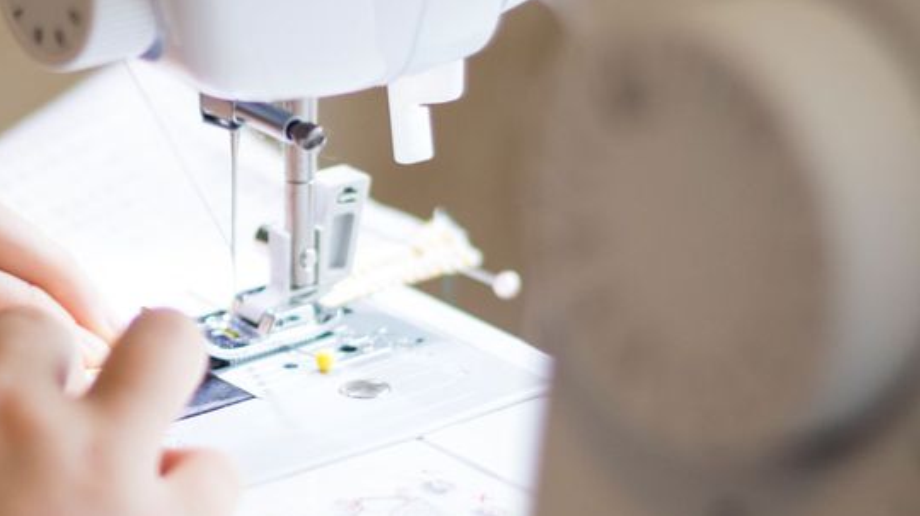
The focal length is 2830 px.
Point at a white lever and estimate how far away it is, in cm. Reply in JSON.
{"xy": [418, 108], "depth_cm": 43.9}
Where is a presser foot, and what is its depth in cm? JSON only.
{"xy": [266, 329], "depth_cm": 44.1}
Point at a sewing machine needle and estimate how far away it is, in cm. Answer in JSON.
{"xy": [232, 208], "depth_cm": 45.6}
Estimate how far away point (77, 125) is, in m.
0.533
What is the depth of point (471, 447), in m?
0.416
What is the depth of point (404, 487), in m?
0.404
